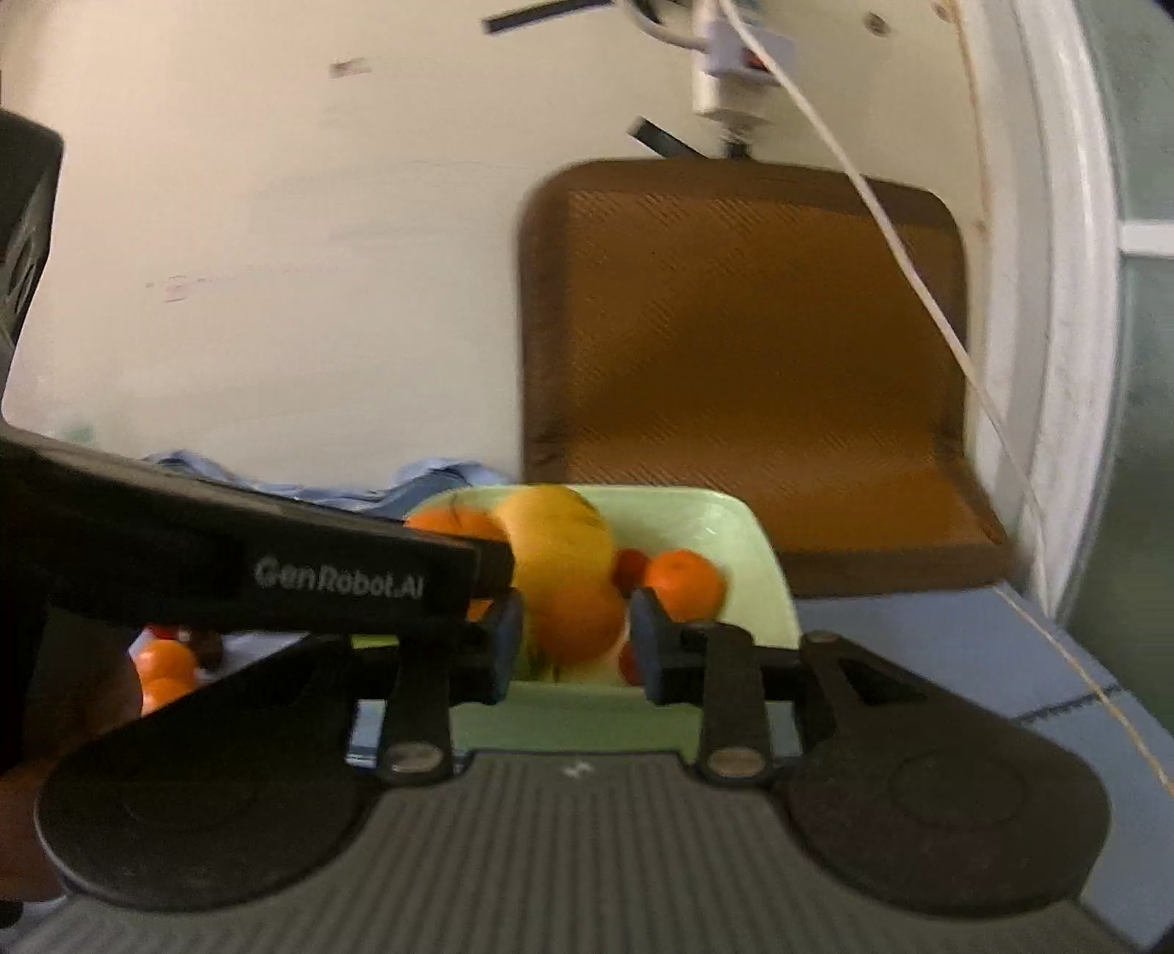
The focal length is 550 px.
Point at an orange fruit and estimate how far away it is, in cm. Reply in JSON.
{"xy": [577, 624], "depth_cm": 23.2}
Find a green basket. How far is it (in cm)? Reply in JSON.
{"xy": [544, 717], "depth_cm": 15.1}
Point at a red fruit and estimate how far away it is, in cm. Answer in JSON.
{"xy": [629, 561], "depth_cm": 27.0}
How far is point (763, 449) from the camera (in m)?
0.392
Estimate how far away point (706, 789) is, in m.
0.052
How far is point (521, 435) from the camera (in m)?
0.422
